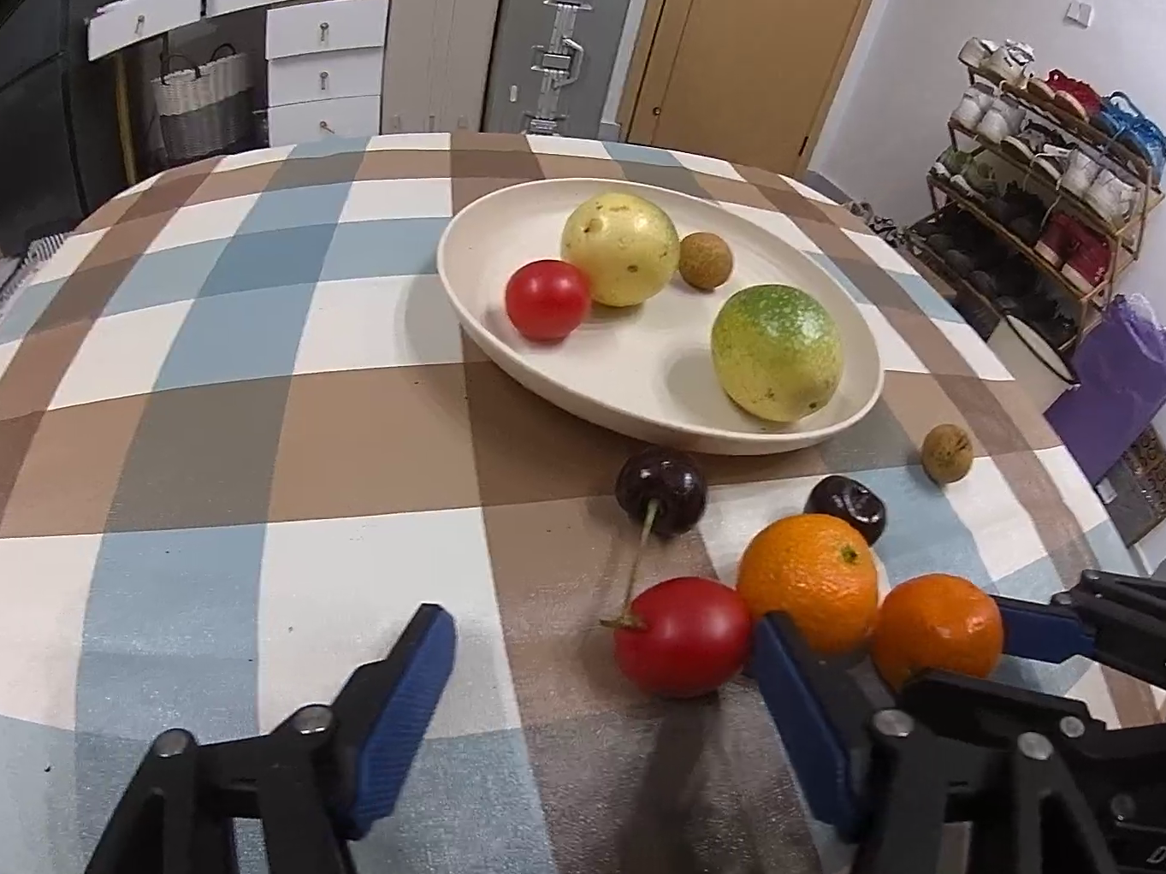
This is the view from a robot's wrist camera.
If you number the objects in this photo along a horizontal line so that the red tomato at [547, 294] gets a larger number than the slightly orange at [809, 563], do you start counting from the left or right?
right
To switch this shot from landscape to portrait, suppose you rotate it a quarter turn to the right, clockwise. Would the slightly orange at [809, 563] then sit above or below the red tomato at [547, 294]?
below
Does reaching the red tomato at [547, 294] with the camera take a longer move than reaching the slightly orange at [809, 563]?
yes
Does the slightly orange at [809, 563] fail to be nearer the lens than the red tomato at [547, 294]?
no
